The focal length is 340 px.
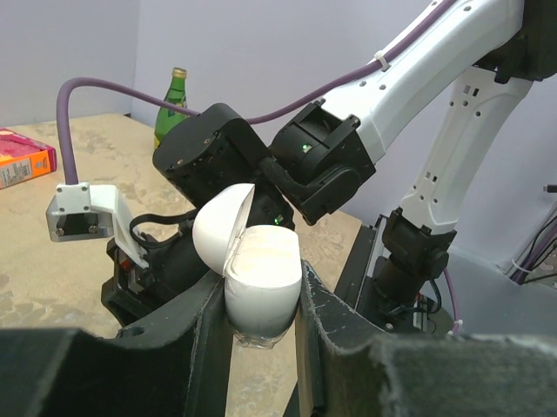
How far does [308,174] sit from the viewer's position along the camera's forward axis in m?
0.266

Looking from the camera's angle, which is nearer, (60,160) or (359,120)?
(359,120)

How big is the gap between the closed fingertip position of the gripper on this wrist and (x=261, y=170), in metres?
0.120

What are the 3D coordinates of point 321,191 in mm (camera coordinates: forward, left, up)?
(264, -29, 15)

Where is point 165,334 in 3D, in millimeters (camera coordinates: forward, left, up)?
(70, 24, -26)

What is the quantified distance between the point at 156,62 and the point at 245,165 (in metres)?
0.769

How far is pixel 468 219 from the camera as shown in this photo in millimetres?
725

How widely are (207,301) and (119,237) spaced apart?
0.582 ft

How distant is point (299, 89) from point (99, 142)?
0.448 meters

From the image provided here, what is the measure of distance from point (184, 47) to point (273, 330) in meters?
0.872

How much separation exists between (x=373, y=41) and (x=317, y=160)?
0.522 metres

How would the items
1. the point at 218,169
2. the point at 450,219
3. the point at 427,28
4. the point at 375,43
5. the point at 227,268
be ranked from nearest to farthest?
the point at 227,268 < the point at 218,169 < the point at 427,28 < the point at 450,219 < the point at 375,43

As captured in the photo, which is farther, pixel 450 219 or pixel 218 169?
pixel 450 219

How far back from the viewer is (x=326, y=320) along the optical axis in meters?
0.082

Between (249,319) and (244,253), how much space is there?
0.023 meters

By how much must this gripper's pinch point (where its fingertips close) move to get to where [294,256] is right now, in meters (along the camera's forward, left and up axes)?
(-0.032, -0.012, 0.009)

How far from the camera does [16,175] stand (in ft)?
1.663

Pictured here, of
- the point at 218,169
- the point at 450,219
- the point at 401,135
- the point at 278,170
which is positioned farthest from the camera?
the point at 401,135

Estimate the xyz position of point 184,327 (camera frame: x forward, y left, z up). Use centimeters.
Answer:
(7.5, 2.2, -2.6)

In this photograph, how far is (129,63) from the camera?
2.844 ft

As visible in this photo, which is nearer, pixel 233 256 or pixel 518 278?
pixel 233 256

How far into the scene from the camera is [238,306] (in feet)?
0.331

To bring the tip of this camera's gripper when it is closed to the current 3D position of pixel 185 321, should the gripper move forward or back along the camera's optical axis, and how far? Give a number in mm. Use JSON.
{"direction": "back", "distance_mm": 68}

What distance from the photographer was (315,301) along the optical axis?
95mm

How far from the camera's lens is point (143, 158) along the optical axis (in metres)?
0.710

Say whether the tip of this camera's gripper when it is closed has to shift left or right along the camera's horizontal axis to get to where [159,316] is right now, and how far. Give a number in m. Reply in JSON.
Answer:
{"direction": "left", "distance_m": 0.023}

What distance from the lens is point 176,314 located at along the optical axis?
0.280 ft
